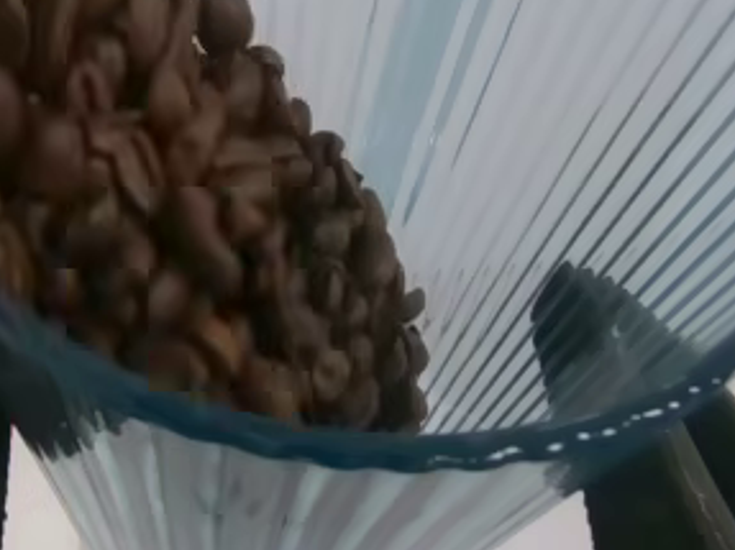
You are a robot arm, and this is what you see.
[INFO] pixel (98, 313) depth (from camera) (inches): 4
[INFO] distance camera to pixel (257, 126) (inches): 5
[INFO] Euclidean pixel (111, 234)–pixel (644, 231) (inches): 3
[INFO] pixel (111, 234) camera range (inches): 4
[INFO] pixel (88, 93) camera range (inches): 4
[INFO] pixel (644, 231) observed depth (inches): 5
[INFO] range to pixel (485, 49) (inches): 5
